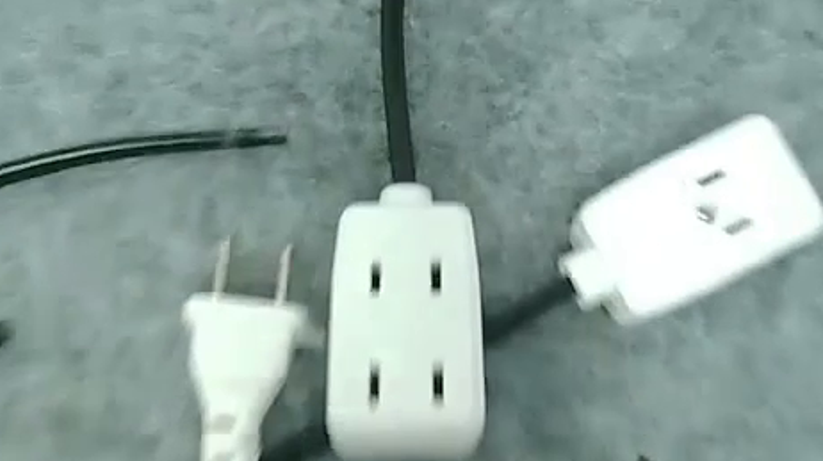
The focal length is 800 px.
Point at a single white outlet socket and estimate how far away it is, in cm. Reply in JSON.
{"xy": [699, 221], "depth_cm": 17.7}
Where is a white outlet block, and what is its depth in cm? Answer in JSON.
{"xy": [405, 333], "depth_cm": 15.5}
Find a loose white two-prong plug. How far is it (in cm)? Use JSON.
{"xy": [236, 360], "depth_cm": 15.7}
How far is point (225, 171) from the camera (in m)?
0.181
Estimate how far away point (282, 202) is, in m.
0.182
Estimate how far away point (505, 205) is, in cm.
19.1
